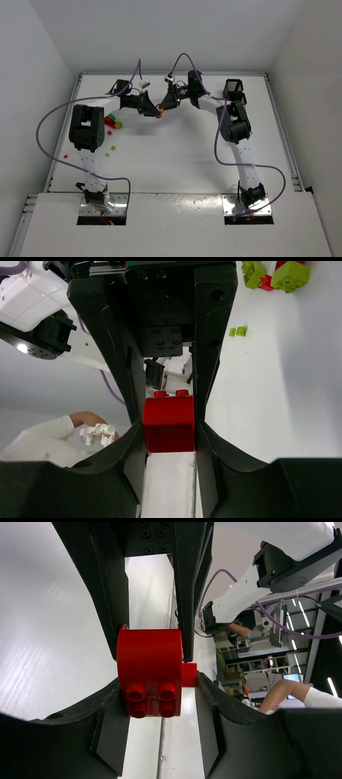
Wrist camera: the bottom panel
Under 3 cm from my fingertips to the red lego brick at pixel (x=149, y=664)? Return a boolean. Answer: false
